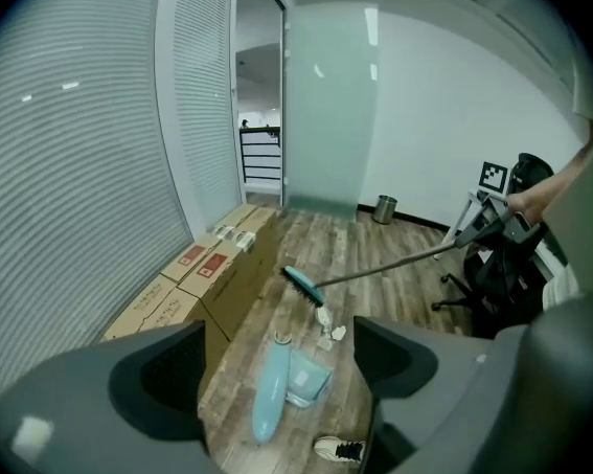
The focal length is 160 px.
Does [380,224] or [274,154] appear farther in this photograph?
[274,154]

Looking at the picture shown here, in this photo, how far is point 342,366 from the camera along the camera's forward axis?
639mm

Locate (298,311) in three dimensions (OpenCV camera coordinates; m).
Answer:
(0.017, 0.451, 0.893)

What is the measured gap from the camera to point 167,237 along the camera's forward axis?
1.785 ft

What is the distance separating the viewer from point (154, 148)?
0.392 metres

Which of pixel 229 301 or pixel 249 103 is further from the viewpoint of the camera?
pixel 249 103

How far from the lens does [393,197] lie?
1798 millimetres

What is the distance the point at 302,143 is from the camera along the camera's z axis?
158.8cm

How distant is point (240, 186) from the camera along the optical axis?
0.991m

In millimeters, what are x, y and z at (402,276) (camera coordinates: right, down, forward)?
(876, 319, 1151)

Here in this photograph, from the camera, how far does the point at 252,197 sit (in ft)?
7.585

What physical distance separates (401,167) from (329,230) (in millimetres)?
1143

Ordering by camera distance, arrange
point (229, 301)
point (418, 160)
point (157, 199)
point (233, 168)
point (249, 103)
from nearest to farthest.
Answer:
point (157, 199) → point (229, 301) → point (233, 168) → point (418, 160) → point (249, 103)

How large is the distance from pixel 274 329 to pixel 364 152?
177.7 centimetres

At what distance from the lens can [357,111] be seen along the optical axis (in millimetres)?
1282

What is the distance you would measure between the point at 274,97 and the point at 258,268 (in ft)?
7.786

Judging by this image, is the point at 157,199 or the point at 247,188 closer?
the point at 157,199

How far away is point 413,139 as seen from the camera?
4.502ft

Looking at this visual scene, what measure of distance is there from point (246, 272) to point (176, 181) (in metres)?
0.514

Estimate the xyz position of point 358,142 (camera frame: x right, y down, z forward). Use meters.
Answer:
(0.647, -0.972, 1.449)

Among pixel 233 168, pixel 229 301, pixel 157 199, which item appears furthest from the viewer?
pixel 233 168

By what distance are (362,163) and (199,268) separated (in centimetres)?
174.0

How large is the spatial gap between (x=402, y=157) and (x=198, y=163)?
1.975 m
